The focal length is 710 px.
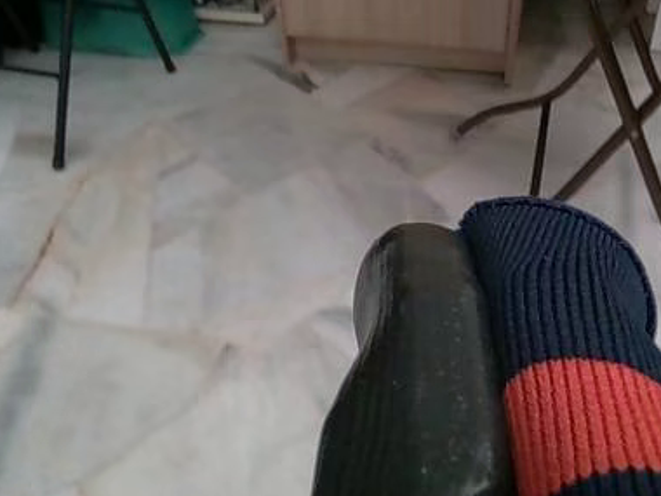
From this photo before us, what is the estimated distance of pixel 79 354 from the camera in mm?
1092

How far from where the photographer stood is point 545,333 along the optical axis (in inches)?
2.58

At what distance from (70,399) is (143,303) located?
0.18 m

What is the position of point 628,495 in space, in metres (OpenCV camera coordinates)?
(0.030, 0.025, 0.068)

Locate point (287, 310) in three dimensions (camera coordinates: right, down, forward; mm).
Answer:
(-62, 97, 1120)

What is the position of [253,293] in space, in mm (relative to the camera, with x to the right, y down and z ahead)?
(-118, 71, 1152)

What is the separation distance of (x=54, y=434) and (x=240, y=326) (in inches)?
11.06

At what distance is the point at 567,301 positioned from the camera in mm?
68

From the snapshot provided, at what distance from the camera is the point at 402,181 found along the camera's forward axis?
1335 mm

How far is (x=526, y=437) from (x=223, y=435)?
939 millimetres

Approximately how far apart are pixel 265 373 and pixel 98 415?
226mm

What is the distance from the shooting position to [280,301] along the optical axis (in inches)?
44.64

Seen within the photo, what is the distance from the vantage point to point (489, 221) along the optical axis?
3.52 inches

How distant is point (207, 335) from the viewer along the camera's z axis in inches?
43.16

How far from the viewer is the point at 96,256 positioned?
1248 mm

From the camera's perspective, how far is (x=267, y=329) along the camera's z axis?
1.09m
